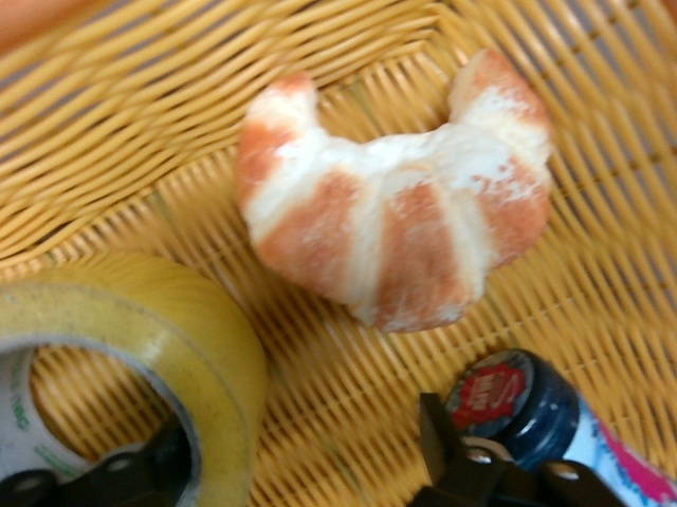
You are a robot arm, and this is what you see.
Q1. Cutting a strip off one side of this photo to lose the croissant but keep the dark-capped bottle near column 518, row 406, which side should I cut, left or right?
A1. left

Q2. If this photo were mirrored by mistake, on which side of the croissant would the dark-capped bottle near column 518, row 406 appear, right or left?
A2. left

